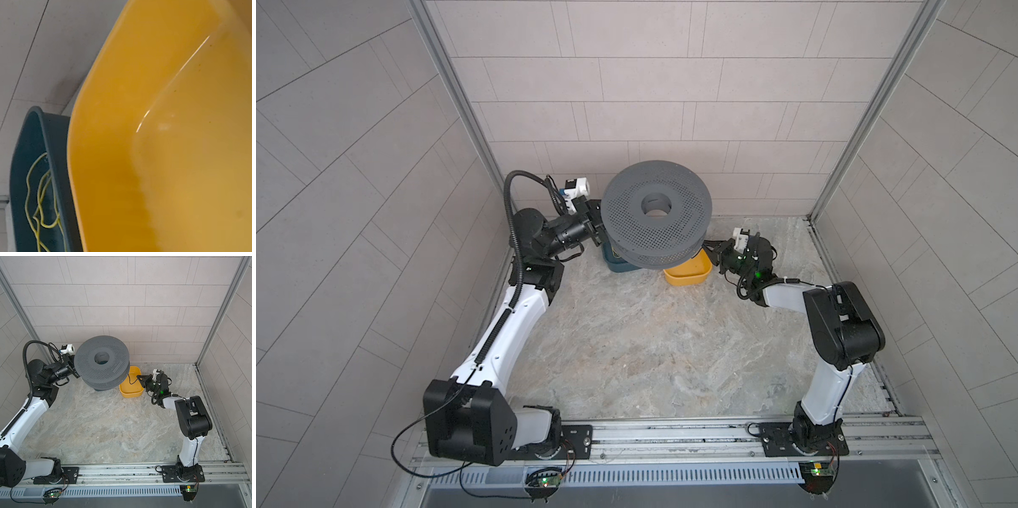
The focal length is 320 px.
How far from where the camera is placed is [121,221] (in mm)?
269

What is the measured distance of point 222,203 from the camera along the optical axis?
23.5 centimetres

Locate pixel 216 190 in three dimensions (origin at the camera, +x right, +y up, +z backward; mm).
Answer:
(54, -41, -241)

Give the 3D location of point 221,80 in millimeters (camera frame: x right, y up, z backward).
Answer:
(54, 24, -249)

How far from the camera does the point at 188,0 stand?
8.94 inches

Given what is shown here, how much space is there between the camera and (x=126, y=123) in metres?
0.304

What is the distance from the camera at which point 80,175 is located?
0.280 meters

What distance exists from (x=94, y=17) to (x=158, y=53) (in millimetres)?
157

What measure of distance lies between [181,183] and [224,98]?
6.0cm

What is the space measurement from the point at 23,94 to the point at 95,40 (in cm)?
12.8

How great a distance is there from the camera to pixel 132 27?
24.3 cm

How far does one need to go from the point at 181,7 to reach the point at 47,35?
207 millimetres

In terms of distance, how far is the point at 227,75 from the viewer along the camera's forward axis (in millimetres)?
245

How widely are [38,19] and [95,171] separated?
0.186 m

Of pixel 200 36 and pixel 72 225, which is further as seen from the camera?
pixel 72 225

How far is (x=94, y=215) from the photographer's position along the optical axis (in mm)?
263

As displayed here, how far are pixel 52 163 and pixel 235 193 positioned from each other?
0.160m

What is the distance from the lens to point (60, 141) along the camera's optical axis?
1.139 ft

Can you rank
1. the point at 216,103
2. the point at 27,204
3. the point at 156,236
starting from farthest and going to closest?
the point at 27,204 → the point at 156,236 → the point at 216,103

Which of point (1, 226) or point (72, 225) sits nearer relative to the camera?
point (72, 225)

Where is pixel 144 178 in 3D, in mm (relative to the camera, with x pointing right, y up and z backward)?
(14, -43, -296)

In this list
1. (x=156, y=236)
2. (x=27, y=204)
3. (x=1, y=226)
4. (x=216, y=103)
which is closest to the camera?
(x=216, y=103)
